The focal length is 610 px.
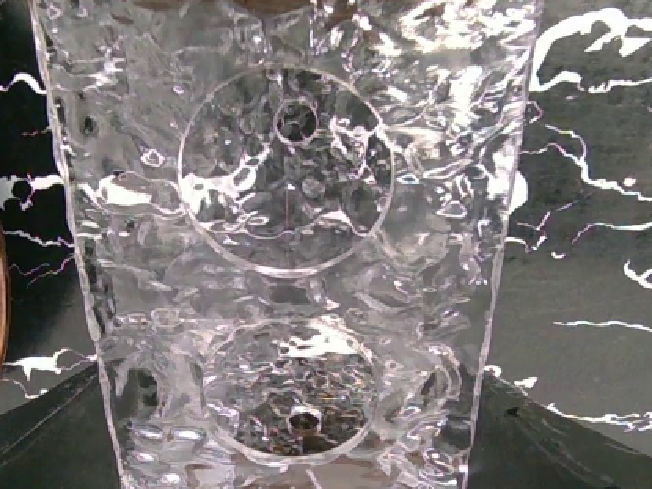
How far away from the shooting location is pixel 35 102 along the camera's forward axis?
6.93 inches

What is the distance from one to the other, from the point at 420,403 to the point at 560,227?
0.298 feet

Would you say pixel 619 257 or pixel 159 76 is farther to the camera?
pixel 619 257

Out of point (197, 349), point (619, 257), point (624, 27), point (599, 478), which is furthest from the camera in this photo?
point (619, 257)

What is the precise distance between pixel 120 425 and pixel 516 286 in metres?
0.12

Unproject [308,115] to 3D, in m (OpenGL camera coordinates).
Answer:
(-0.003, 0.018, -0.088)

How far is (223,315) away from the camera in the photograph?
3.96 inches

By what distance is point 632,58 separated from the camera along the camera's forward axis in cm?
16.0

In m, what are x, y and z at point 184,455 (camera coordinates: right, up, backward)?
(-0.027, -0.040, -0.112)

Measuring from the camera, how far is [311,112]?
87 millimetres

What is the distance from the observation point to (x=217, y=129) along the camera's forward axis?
8.8cm

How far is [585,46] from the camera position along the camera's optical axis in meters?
0.16

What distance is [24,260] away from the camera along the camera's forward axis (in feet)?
0.65

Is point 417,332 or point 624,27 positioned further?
point 624,27

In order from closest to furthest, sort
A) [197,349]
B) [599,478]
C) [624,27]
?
[599,478] → [197,349] → [624,27]

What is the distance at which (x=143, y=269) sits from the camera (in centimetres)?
9.7

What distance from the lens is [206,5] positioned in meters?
0.08

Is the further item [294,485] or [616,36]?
[616,36]

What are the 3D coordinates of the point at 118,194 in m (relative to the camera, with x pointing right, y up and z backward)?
(-0.031, 0.008, -0.092)

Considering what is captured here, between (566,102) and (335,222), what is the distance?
0.10 meters

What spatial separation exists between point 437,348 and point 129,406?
0.185 feet

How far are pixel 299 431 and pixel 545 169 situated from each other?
4.13 inches

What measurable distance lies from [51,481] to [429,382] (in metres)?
0.07
